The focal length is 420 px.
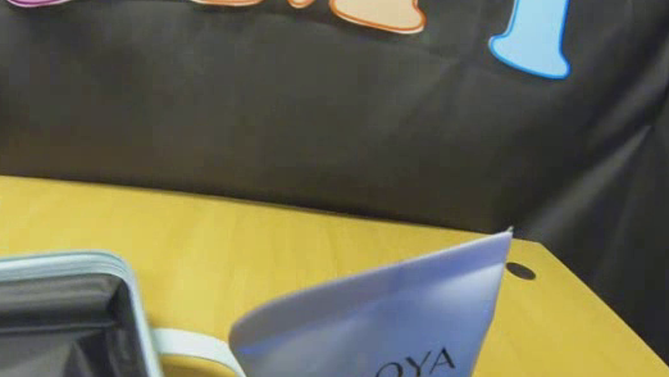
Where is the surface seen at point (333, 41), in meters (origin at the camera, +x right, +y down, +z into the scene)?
(-0.006, -0.247, 0.571)

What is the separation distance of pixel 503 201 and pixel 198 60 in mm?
569

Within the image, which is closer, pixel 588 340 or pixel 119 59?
pixel 588 340

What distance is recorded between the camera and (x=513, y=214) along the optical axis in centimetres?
70.6

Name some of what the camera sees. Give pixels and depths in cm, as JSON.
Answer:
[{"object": "blue tube", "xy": [378, 376], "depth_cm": 6.6}]

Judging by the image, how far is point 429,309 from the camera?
6.7 cm

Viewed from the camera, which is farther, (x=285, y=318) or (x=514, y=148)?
(x=514, y=148)

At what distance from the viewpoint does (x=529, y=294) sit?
1.676ft

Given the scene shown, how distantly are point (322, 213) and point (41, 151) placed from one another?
0.501 meters

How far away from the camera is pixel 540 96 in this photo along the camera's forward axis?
0.630 meters

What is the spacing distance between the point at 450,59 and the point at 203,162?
41.6 cm

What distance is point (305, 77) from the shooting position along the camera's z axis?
0.583m

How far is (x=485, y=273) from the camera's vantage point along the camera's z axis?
70mm

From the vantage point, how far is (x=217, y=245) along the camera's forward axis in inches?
19.52

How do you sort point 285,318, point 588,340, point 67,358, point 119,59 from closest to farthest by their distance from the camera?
1. point 285,318
2. point 67,358
3. point 588,340
4. point 119,59

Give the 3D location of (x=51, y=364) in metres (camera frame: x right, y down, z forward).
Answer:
(-0.220, 0.133, 0.229)

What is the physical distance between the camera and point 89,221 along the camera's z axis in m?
0.489

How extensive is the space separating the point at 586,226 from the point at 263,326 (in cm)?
85.3
